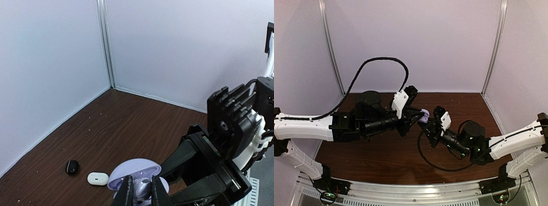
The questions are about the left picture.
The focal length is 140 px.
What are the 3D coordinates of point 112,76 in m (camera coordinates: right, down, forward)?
(-0.180, -0.196, 0.891)

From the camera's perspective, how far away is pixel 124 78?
85.8 cm

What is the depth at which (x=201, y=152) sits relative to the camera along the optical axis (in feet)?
0.418

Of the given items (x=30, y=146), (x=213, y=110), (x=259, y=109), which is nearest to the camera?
(x=213, y=110)

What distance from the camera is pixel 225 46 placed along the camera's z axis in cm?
47.6

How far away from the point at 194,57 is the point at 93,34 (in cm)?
53.1

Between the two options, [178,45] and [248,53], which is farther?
[178,45]

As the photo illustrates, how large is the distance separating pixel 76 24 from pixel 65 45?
0.405 feet

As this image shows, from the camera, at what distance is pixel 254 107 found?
13.5 centimetres

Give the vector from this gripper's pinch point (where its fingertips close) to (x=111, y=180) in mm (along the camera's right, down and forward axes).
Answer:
(-24, 5, 11)

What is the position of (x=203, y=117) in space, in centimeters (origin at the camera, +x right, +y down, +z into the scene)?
(27.9, 4.4, 59.8)

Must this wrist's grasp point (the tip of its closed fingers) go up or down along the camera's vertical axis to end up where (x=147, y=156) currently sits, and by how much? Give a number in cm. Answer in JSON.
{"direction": "down", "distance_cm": 11.0}

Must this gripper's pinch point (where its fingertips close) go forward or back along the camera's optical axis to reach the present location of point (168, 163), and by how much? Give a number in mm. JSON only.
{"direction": "forward", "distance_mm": 35}

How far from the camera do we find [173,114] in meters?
0.629

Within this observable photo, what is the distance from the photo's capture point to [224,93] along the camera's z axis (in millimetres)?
77

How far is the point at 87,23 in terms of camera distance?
62.9 centimetres

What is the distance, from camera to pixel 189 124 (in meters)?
0.570

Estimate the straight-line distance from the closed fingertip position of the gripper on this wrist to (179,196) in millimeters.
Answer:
40

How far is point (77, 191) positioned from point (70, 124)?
34.2 centimetres

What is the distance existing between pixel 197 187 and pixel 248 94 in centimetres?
8.5

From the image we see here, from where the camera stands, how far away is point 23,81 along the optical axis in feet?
1.433

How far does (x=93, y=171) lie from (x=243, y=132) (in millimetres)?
461

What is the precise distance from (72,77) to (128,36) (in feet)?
1.164

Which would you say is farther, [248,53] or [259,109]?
[248,53]

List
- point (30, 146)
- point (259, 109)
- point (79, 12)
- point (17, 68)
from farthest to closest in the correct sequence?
point (79, 12), point (30, 146), point (17, 68), point (259, 109)

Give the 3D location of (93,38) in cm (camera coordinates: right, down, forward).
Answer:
(-25.6, -37.7, 69.6)

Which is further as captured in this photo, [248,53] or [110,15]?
[110,15]
